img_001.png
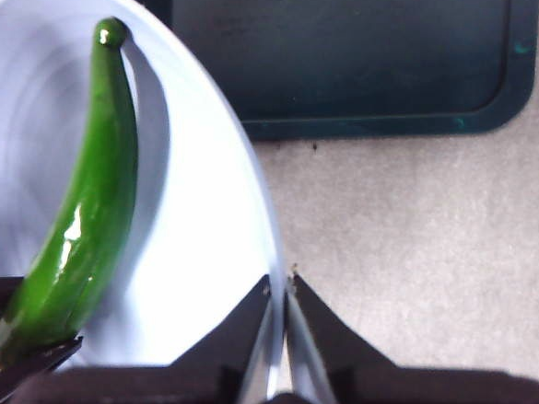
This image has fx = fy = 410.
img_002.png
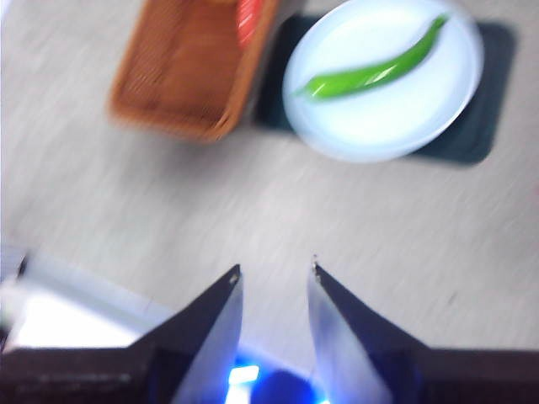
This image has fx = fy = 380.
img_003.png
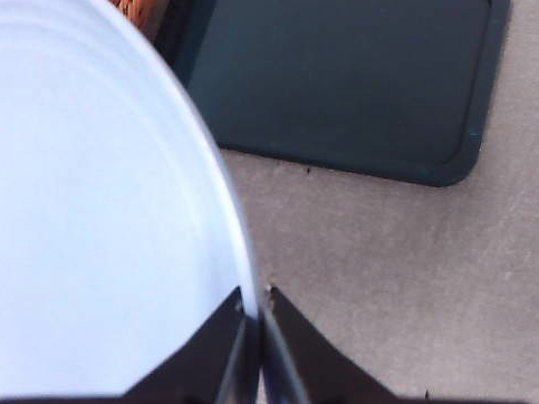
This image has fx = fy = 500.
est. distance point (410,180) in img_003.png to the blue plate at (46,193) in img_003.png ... 0.248m
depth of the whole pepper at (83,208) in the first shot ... 0.157m
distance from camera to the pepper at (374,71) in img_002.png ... 0.407m
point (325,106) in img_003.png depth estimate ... 0.377m
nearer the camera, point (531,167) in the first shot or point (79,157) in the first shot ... point (79,157) in the first shot
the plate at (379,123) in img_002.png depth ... 0.421m
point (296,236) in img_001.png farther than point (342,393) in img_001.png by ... 0.189m
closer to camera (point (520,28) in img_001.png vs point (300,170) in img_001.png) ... point (520,28) in img_001.png
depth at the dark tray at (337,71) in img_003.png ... 0.383m
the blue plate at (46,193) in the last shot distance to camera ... 0.168m
